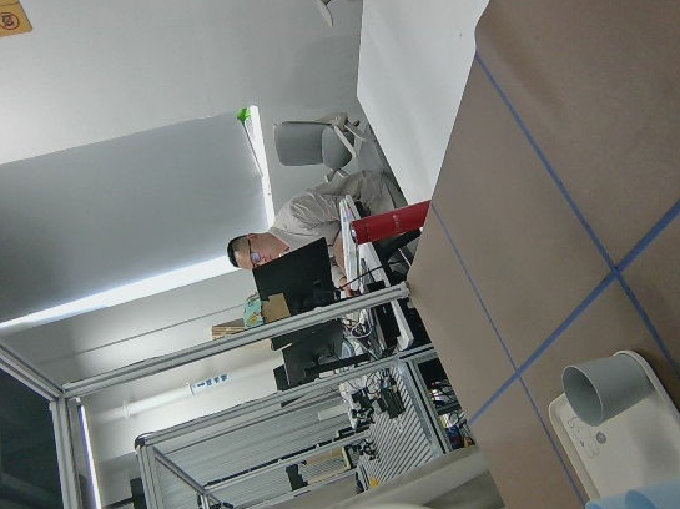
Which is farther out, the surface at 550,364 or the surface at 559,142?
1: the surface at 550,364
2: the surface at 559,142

1

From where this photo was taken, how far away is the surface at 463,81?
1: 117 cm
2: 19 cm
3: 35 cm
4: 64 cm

1

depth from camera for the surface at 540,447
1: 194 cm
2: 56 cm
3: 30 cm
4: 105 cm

4

